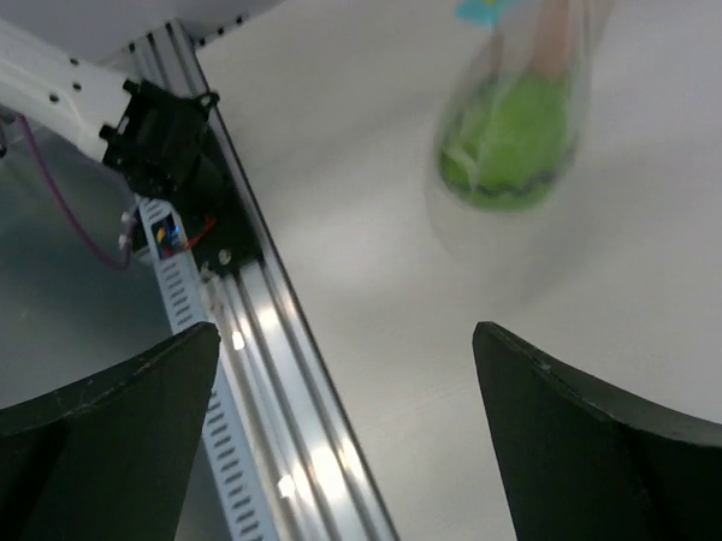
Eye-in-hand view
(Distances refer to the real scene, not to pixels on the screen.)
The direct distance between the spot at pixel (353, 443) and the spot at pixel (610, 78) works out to 41.9 cm.
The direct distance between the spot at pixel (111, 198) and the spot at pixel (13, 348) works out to 20.3 cm.
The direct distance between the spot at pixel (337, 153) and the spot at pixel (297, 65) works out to 14.4 cm.
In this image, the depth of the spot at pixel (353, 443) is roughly 40.3 cm.
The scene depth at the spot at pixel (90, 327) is 51.1 cm.
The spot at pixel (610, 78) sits 45.4 cm from the camera.
